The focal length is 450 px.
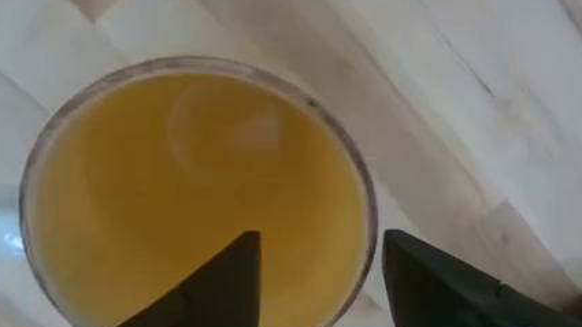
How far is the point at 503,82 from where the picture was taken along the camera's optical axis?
202mm

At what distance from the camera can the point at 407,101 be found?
7.96 inches

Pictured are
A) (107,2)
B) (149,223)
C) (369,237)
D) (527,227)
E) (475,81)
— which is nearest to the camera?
(369,237)

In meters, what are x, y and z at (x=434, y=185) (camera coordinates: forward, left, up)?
(0.218, -0.070, -0.011)

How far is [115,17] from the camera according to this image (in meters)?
0.181

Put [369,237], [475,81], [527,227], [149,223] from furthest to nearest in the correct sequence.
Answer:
[527,227]
[475,81]
[149,223]
[369,237]

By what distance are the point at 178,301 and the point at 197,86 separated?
13.1 cm

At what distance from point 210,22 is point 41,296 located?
16.5cm

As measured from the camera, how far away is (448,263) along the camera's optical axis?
85 mm

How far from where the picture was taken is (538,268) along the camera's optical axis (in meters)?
0.239

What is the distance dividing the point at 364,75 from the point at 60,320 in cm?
20.0

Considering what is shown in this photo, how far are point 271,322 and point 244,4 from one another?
0.128 m

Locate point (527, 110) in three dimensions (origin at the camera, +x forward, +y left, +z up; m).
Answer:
(0.208, -0.109, 0.025)

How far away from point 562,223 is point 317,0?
168 mm

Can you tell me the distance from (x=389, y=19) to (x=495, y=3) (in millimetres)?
45

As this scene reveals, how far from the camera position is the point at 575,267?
0.240 metres

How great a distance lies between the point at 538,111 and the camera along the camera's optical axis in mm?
208

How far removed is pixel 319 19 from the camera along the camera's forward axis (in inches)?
7.38

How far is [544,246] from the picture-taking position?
9.22 inches

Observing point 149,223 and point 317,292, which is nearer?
point 317,292

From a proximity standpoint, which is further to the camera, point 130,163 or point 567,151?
point 567,151

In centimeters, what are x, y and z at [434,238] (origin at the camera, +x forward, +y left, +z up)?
(22.8, -7.3, -3.9)

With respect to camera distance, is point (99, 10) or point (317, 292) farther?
point (99, 10)
